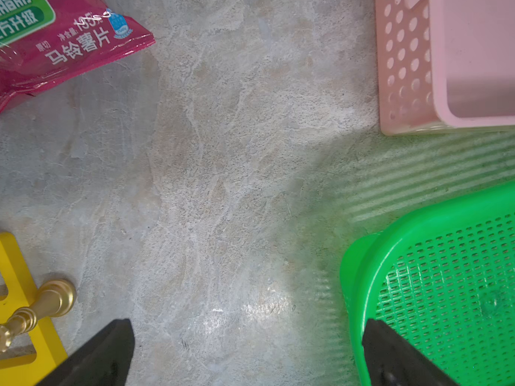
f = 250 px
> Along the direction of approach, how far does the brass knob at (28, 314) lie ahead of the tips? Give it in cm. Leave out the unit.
6.0
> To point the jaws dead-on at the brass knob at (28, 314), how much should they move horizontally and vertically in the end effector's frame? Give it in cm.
left: 16.1, then down: 7.3
